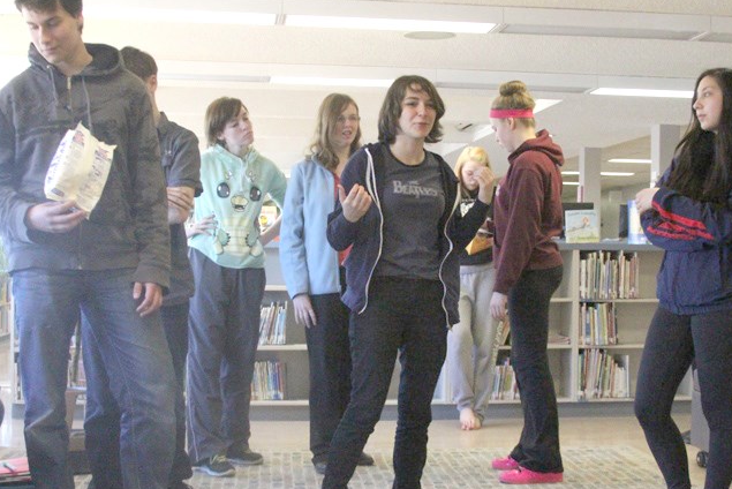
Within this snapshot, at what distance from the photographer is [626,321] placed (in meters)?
5.44

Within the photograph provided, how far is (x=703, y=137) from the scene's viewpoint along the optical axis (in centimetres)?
260

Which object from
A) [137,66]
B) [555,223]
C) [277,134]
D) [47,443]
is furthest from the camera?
[277,134]

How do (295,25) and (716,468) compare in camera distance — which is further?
(295,25)

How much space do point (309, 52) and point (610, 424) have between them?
3.73 meters

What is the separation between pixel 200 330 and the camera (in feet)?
11.3

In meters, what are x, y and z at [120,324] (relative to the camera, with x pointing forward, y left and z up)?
(2.31, 0.63, -0.20)

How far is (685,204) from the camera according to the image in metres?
2.48

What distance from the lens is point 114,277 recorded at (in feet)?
7.60

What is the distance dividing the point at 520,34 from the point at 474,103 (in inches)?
137

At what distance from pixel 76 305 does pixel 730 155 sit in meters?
1.81

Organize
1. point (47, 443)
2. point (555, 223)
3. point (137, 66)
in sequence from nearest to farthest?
point (47, 443), point (137, 66), point (555, 223)

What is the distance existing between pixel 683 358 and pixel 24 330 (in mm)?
1778

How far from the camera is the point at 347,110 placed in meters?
3.39

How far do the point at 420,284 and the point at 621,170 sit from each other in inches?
601

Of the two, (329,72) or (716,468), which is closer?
(716,468)

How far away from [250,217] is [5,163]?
1.36 m

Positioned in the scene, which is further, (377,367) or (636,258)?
(636,258)

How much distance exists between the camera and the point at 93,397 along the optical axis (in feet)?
8.60

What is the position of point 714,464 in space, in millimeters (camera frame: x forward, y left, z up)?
(2475, -974, -614)

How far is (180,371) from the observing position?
9.56ft

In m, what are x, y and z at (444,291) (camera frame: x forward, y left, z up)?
(2.56, -0.22, -0.13)

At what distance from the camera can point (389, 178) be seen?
254 centimetres
